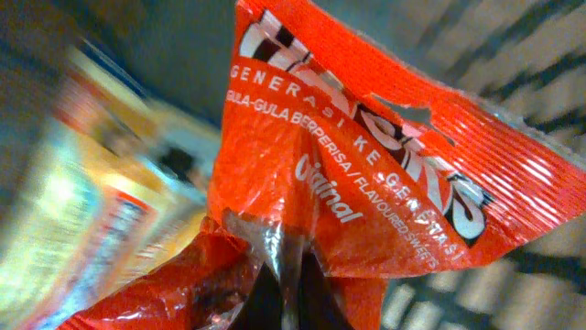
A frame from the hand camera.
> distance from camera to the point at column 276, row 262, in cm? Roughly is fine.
8
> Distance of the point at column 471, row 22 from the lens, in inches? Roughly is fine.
10
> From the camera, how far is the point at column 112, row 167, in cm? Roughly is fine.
18
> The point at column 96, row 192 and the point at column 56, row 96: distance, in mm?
58
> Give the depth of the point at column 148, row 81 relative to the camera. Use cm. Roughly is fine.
19
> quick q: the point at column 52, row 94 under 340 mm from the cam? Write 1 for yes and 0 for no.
1
